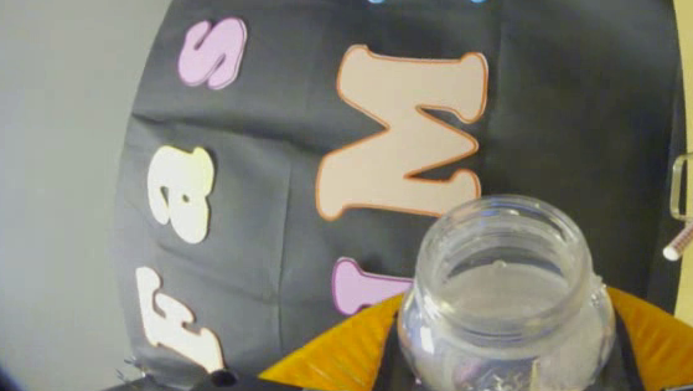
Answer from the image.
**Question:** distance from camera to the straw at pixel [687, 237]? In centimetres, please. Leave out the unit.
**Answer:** 22.6

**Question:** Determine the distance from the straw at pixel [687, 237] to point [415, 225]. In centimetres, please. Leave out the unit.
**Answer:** 48.8

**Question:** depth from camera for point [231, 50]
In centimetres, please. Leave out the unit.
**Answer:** 95.5

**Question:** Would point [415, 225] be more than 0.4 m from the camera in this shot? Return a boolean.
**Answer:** True

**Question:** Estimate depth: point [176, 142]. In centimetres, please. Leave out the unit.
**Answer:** 98.1

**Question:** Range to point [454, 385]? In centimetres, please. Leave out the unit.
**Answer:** 10.8

